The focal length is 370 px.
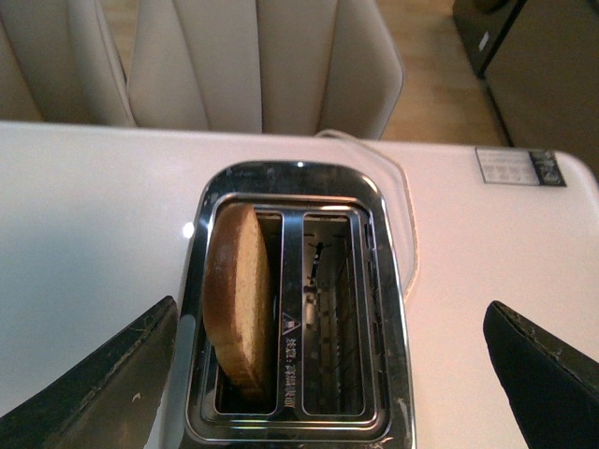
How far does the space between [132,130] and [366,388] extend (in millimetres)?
549

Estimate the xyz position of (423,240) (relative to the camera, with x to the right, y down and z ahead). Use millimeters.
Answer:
(173, 17, 519)

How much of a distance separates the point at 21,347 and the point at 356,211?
0.40 m

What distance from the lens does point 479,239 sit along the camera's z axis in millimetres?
527

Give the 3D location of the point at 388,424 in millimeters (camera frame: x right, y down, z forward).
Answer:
(53, 117, 221)

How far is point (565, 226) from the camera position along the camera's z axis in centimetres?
54.9

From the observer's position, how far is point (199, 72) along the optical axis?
0.70 meters

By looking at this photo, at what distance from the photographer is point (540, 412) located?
80 millimetres

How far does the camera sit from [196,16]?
2.108 ft

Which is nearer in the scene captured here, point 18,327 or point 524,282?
point 18,327

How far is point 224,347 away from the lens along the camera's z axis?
0.21 metres

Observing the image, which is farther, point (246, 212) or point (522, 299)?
point (522, 299)

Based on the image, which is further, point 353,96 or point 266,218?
point 353,96

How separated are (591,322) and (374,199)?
38.7cm

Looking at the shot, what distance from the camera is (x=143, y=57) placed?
2.004 feet

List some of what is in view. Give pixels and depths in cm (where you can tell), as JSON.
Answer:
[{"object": "white cable", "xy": [411, 217]}, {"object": "toaster", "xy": [384, 310], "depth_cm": 25.8}, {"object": "bread", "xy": [239, 299], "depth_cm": 22.0}]

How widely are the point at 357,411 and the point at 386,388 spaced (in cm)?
2.3

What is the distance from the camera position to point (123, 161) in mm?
566
